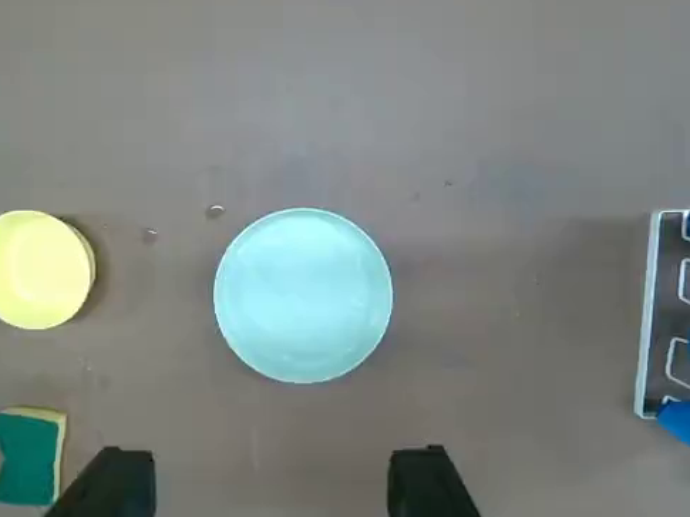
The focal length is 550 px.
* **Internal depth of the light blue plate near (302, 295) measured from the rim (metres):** 0.015 metres
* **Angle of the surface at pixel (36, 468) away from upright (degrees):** 88 degrees
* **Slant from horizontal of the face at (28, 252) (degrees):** 4 degrees
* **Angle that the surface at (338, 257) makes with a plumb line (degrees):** 88 degrees
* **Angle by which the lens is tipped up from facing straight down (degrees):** 8 degrees
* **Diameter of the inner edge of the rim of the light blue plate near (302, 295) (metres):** 0.172 metres
